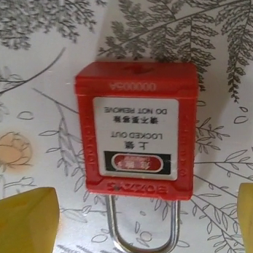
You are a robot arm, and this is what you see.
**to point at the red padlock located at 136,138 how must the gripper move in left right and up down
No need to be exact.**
0 cm left, 2 cm up.

